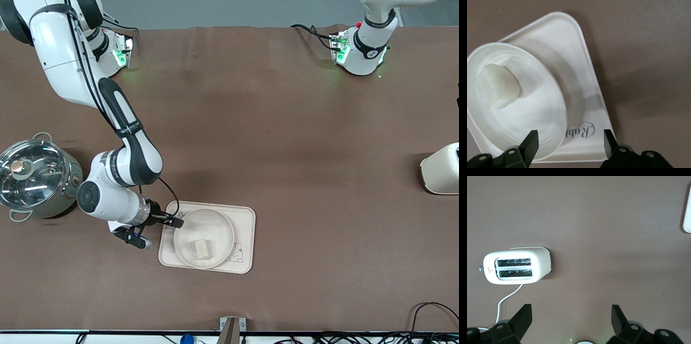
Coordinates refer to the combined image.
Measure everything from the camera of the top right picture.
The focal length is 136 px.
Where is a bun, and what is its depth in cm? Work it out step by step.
Position in the image: (500, 85)
Edge pixels: (488, 65), (507, 104)
Size in pixels = √((507 − 488)² + (104 − 65)²) = 43 px
True size ≈ 6.7 cm
Distance from the camera = focal length × true size / size in pixels = 136 × 6.7 / 43 = 21.2 cm
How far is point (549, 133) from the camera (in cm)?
22.9
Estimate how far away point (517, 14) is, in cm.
19.0
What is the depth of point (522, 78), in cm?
21.4
